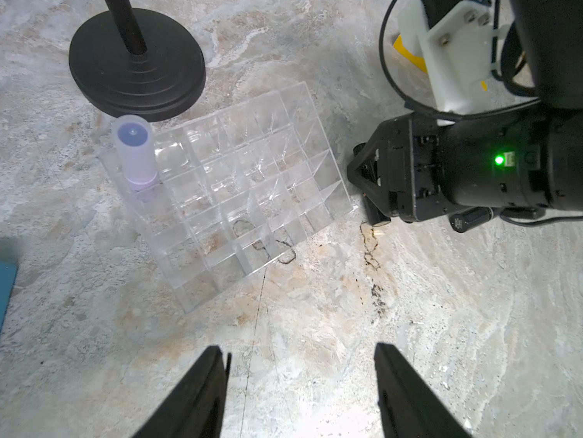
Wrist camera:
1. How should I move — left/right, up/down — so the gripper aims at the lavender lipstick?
0.082 m to the left and 0.053 m up.
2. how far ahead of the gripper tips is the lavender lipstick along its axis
0.064 m.
